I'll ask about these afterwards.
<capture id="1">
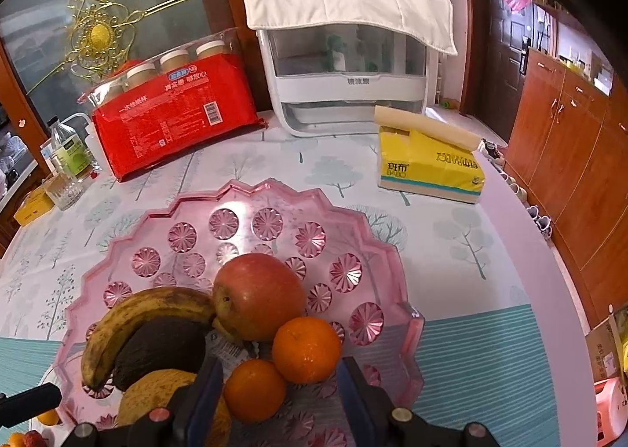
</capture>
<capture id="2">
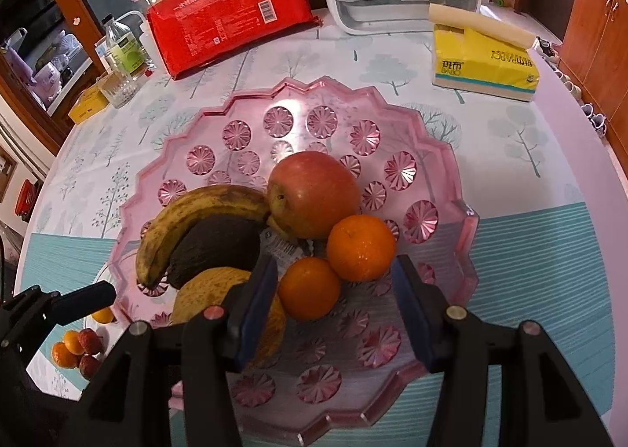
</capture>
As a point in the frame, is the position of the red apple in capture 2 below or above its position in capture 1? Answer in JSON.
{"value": "above"}
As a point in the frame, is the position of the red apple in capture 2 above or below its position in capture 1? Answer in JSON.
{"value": "above"}
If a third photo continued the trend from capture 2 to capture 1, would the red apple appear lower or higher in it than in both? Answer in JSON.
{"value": "lower"}
